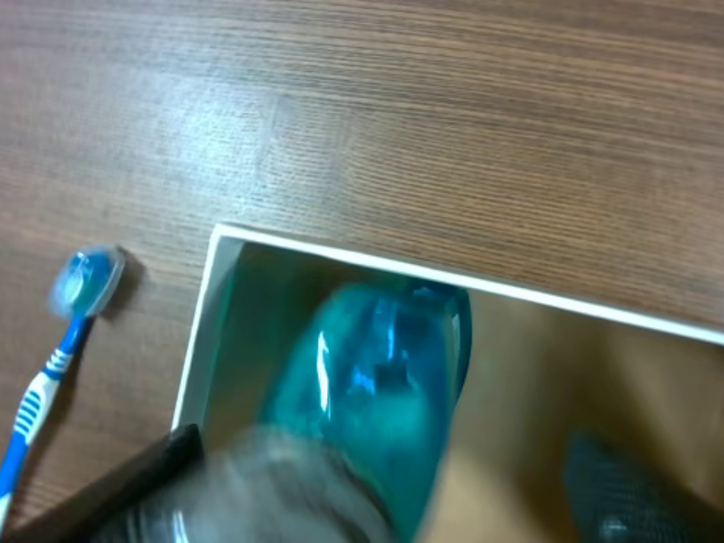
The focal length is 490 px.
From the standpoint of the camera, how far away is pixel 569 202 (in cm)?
20.8

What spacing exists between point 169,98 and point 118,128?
3.1 centimetres

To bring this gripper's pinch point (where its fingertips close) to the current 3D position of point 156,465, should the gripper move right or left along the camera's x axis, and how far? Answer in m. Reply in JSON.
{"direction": "left", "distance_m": 0.038}

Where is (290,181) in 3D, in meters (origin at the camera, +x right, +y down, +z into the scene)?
(-0.033, -0.043, 0.235)

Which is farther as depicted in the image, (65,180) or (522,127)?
(65,180)

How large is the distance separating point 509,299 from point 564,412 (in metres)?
0.055

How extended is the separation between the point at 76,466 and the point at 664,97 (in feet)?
1.093

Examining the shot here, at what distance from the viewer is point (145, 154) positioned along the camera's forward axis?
251 mm

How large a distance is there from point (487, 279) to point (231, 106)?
0.483 feet

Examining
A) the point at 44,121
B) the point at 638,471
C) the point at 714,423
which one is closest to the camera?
the point at 638,471

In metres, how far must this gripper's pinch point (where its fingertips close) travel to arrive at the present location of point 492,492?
0.147

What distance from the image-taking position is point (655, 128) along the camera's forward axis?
199 millimetres

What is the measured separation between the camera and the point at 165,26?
248mm

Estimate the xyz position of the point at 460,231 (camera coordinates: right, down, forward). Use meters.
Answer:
(0.045, -0.018, 0.218)

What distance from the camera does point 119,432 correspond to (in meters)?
0.256

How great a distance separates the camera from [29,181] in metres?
0.265

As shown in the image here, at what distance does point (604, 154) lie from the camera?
20.4cm

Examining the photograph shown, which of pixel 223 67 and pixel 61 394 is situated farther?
pixel 61 394

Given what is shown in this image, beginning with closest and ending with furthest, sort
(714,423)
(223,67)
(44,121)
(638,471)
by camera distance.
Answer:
1. (638,471)
2. (714,423)
3. (223,67)
4. (44,121)

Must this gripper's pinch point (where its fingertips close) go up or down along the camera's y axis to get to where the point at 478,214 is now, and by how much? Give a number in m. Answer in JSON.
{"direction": "up", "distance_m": 0.060}

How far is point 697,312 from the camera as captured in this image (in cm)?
19.7

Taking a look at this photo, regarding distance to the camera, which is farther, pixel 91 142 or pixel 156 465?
pixel 91 142

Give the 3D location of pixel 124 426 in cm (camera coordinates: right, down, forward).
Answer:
(-11.9, 7.8, 25.6)

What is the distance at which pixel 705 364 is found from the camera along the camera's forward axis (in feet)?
0.642

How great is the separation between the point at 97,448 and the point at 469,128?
244 mm

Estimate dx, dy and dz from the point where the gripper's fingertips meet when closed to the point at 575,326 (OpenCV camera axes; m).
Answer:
(0.086, -0.011, 0.112)

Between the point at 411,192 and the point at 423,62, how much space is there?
0.059 m
